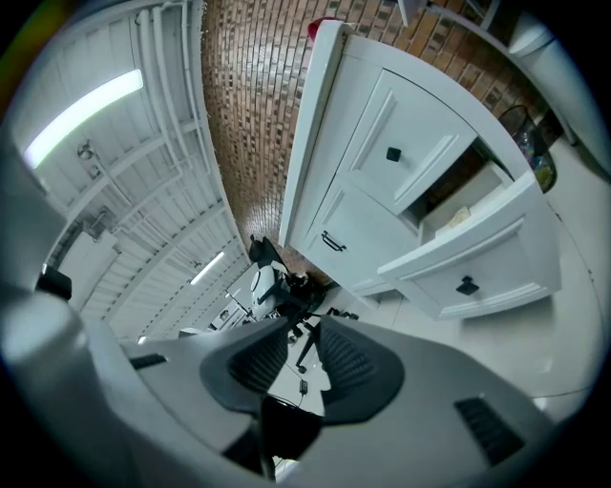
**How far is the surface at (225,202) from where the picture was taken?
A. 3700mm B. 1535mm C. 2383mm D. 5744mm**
C. 2383mm

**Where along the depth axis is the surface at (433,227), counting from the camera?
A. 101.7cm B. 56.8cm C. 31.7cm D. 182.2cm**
C. 31.7cm

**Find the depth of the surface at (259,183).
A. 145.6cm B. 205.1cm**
A. 145.6cm

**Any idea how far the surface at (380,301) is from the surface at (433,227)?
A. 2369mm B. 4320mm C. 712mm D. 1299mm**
C. 712mm

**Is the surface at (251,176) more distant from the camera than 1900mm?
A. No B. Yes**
A. No

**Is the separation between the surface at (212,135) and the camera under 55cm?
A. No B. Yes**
A. No

